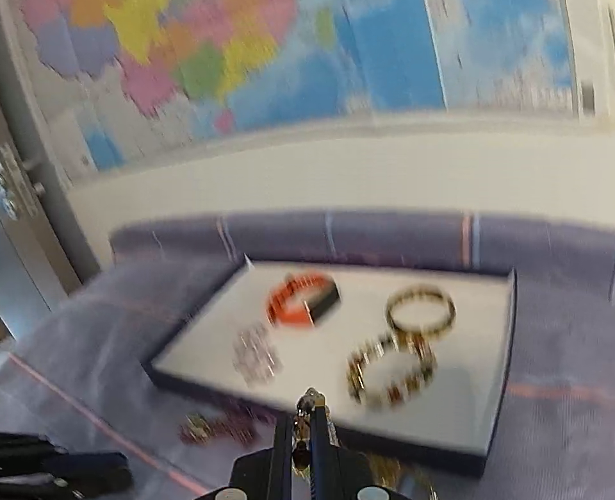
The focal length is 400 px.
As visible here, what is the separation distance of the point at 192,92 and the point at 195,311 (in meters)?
0.303

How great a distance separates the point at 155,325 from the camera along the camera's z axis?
42.7 cm

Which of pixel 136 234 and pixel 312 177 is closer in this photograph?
pixel 312 177

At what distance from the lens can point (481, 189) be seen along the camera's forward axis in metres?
0.382

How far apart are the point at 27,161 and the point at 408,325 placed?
834 mm

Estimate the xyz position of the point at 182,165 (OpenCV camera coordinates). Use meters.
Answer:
(-0.188, -0.134, 0.573)

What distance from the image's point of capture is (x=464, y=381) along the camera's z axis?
10.23 inches

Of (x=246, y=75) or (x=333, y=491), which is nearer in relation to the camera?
(x=333, y=491)

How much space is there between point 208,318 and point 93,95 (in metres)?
0.481

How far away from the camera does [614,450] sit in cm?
17.0

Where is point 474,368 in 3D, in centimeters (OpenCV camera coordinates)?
(12.7, 8.5, 26.7)

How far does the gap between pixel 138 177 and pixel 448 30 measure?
53.6 centimetres

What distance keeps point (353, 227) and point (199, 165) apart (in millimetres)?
252

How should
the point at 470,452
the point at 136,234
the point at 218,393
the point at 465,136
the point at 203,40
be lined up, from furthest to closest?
the point at 136,234 → the point at 203,40 → the point at 465,136 → the point at 218,393 → the point at 470,452

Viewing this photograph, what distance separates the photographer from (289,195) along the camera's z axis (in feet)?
1.666

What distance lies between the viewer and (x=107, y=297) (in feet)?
1.716

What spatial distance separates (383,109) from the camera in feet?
1.291

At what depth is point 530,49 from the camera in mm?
288

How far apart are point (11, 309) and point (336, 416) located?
123.4cm

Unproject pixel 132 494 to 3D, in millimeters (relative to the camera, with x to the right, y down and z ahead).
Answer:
(-133, 178, 231)

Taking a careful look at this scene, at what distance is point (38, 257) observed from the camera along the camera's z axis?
28.08 inches

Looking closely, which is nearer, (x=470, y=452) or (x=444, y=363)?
(x=470, y=452)

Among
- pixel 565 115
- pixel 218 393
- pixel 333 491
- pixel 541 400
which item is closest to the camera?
pixel 333 491
